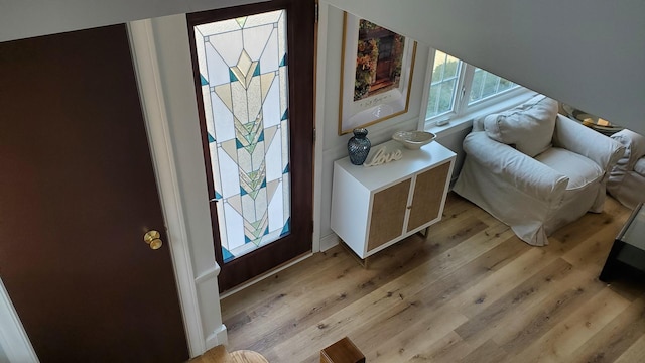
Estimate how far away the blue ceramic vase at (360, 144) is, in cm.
314.2
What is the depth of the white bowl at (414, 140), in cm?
339.8
